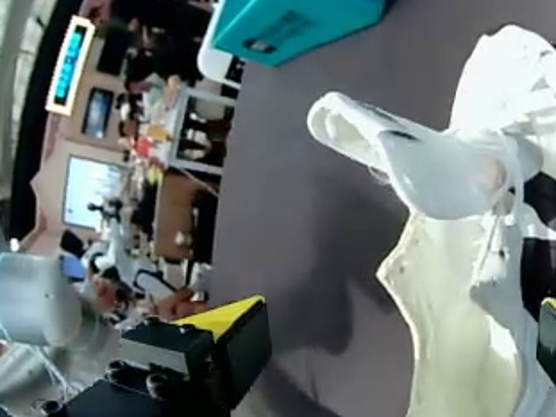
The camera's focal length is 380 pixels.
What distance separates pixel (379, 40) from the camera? Approx. 0.412 meters.
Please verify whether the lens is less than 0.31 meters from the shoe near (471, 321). Yes.
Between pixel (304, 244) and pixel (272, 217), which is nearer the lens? Pixel (304, 244).
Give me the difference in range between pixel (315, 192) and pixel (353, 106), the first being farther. Approx. 0.370 meters.
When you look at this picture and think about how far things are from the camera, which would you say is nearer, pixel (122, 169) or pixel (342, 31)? Pixel (342, 31).
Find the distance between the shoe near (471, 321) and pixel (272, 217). Approx. 0.488 meters.
